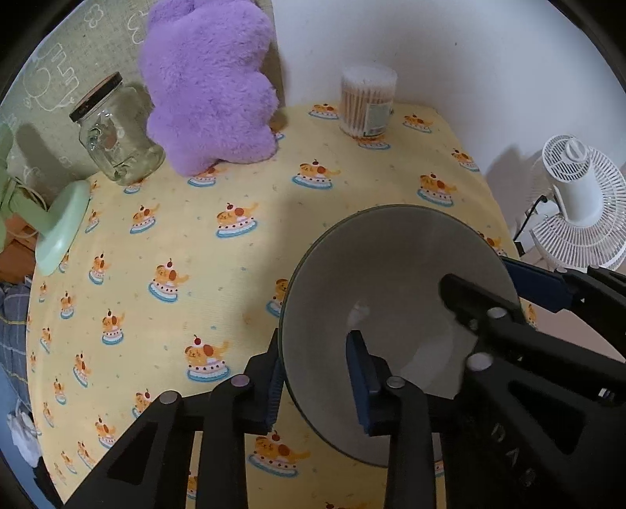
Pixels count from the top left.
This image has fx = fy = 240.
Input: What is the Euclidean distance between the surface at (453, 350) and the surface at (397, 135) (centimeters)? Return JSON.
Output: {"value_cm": 23.0}
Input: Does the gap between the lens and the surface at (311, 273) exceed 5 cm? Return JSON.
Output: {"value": true}
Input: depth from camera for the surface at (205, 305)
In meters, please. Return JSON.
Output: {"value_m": 0.173}
